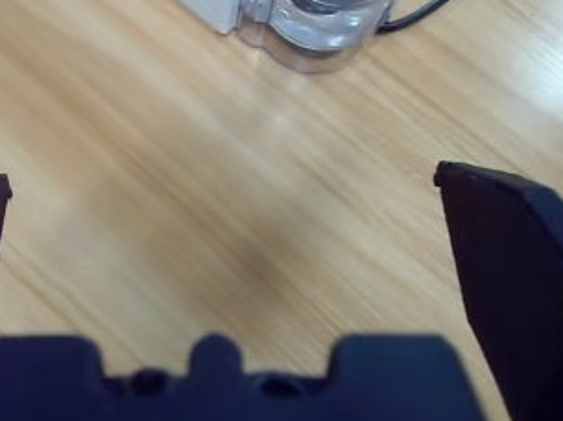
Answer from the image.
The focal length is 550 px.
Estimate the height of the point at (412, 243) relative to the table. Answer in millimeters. approximately 0 millimetres
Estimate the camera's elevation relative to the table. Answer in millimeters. approximately 288 millimetres
